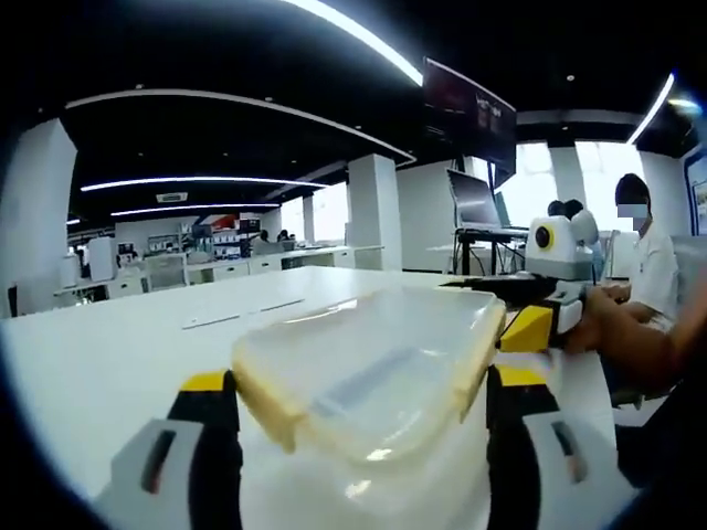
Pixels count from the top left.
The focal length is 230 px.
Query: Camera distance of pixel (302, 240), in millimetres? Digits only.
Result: 5775
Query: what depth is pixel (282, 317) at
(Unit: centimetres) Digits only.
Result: 42.5
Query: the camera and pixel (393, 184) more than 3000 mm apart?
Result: Yes
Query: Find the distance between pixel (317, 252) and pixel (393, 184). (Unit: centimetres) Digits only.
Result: 244.0
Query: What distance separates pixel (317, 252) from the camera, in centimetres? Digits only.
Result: 309.3
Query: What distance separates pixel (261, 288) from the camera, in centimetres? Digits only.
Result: 71.3
